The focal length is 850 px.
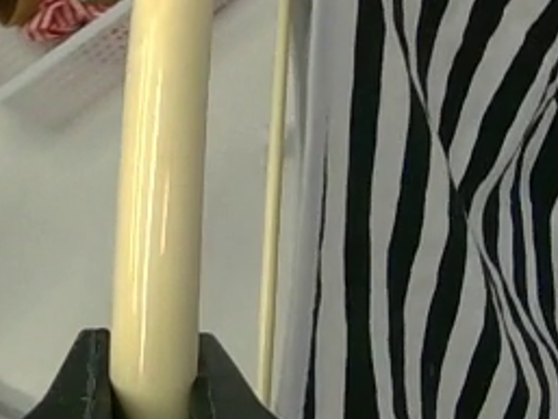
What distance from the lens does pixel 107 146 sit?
75.4 cm

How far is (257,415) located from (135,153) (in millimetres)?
39

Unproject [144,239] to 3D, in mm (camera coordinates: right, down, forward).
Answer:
(-18, 4, 112)

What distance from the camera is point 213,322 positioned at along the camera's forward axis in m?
0.641

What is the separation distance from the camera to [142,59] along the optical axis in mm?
117

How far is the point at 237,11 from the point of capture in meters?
0.802

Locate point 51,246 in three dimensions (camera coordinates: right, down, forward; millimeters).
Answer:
(-196, 32, 711)

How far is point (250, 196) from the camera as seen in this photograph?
27.24 inches

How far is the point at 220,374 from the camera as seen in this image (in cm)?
11.3

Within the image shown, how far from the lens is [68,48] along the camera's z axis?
2.244 ft

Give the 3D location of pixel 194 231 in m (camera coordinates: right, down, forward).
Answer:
(-0.012, 0.003, 0.116)

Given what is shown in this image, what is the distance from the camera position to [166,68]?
11.6cm

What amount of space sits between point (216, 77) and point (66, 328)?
0.262 metres

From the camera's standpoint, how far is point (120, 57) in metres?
0.751
